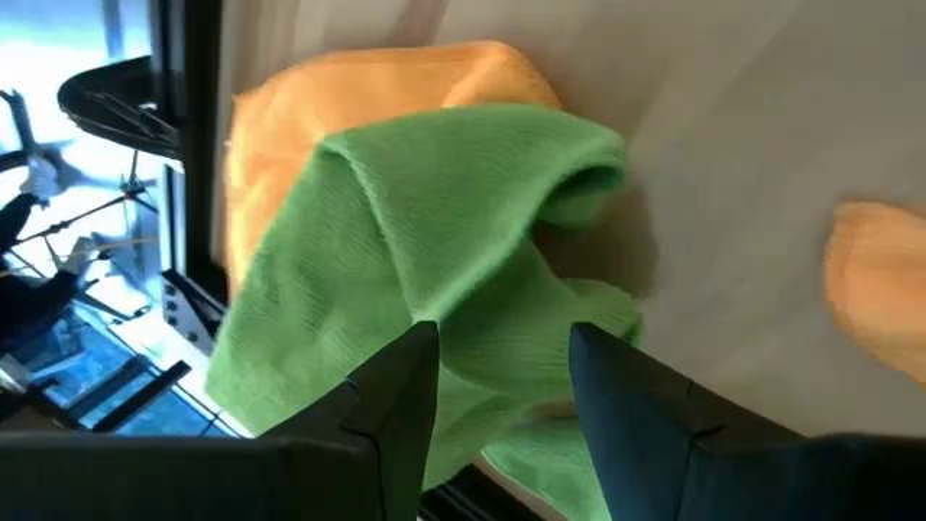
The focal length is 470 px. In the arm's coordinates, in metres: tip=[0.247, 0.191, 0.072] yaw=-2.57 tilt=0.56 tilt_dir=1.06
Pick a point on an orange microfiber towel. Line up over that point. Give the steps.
Orange microfiber towel: pixel (876, 252)
Spot straight below the gripper: (592, 222)
Error right in the image ~ 0.079 m
Error up in the image ~ 0.005 m, after correcting for the viewing angle (in raw pixels, the point is below the landing spot)
Image right, in the arm's axes = (cos(yaw), sin(yaw)) = (cos(-2.57), sin(-2.57)) = (-0.841, -0.541)
Image up, in the arm's axes = (-sin(yaw), cos(yaw)) = (0.541, -0.841)
Move = error right * image right + error up * image up = 0.079 * (-0.841, -0.541) + 0.005 * (0.541, -0.841) = (-0.064, -0.047) m
Goal = tip + move = (0.247, 0.191) + (-0.064, -0.047) = (0.183, 0.144) m
Length of the move = sqrt((-0.064)**2 + (-0.047)**2) = 0.079 m
Lined up before the move (within 0.02 m)? 0.079 >= 0.02, so no
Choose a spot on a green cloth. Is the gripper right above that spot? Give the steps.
Green cloth: pixel (397, 248)
Spot straight below the gripper: (592, 222)
Error right in the image ~ -0.044 m
Error up in the image ~ 0.003 m
Image right, in the arm's axes = (cos(yaw), sin(yaw)) = (cos(-2.57), sin(-2.57)) = (-0.841, -0.541)
Image up, in the arm's axes = (-sin(yaw), cos(yaw)) = (0.541, -0.841)
Move = error right * image right + error up * image up = -0.044 * (-0.841, -0.541) + 0.003 * (0.541, -0.841) = (0.039, 0.021) m
Goal = tip + move = (0.247, 0.191) + (0.039, 0.021) = (0.286, 0.212) m
Length of the move = sqrt(0.039**2 + 0.021**2) = 0.044 m
Lined up (within 0.02 m)? 0.044 >= 0.02, so no
